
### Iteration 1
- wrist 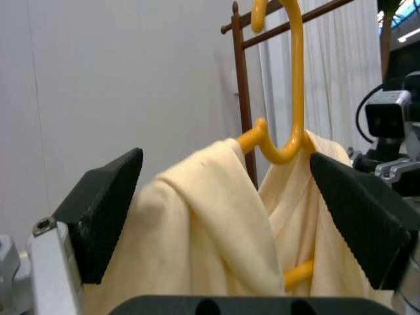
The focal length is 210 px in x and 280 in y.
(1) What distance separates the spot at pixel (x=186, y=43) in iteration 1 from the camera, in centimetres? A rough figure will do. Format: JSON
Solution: {"value_cm": 84}
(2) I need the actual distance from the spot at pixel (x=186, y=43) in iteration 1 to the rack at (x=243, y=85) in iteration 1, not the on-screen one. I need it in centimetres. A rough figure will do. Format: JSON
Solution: {"value_cm": 30}

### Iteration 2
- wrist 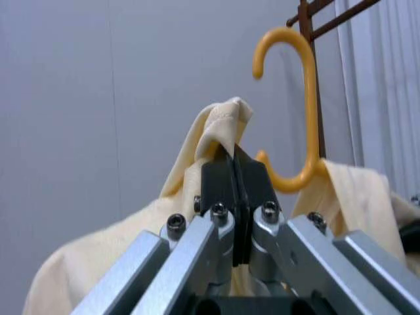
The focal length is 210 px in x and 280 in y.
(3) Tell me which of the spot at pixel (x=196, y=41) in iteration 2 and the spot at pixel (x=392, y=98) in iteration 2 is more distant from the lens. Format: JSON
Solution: {"value": "spot at pixel (x=392, y=98) in iteration 2"}
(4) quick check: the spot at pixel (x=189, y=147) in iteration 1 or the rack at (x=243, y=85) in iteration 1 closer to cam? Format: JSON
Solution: {"value": "spot at pixel (x=189, y=147) in iteration 1"}
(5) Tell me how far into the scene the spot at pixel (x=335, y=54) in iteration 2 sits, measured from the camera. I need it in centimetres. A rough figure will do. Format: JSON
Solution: {"value_cm": 108}
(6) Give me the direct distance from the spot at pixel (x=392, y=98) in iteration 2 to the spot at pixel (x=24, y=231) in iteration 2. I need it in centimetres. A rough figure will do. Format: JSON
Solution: {"value_cm": 134}
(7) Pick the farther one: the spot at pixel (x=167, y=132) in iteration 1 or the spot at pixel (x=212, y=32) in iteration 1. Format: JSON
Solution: {"value": "spot at pixel (x=212, y=32) in iteration 1"}
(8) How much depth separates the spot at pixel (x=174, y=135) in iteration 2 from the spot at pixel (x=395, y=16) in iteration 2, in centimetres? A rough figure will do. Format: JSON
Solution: {"value_cm": 21}
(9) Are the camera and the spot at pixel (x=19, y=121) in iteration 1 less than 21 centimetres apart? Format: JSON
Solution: {"value": false}
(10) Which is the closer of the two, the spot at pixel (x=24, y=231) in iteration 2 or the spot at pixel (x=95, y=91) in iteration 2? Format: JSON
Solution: {"value": "spot at pixel (x=24, y=231) in iteration 2"}
